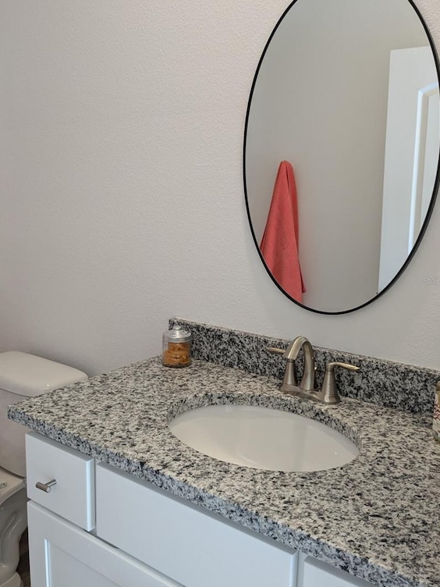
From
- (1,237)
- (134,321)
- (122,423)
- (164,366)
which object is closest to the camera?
(122,423)

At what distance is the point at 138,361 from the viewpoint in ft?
4.68

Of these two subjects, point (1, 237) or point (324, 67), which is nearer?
point (324, 67)

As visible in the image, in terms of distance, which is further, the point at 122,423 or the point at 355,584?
the point at 122,423

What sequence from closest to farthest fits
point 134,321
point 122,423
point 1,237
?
point 122,423
point 134,321
point 1,237

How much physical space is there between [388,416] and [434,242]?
337 millimetres

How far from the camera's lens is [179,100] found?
1.35 metres

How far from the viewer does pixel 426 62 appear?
0.99 metres

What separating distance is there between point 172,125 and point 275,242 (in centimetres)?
43

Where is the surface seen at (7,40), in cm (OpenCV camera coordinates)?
(-71, -85, 180)

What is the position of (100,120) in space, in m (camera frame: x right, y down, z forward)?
(-0.34, -0.49, 1.55)

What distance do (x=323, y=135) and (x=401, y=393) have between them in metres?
0.54

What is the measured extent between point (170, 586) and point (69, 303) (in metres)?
1.05

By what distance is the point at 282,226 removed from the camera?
1.22m

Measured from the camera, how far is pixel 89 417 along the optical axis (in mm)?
1002

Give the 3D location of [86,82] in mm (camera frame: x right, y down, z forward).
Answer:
(-389, -614, 1568)

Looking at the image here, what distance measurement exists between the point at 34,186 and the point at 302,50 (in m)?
1.03

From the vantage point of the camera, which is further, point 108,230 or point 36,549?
point 108,230

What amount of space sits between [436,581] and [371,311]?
586mm

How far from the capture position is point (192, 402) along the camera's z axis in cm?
111

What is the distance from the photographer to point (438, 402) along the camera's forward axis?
94 cm

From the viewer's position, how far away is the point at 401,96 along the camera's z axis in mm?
1027

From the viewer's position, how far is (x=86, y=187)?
5.29 ft
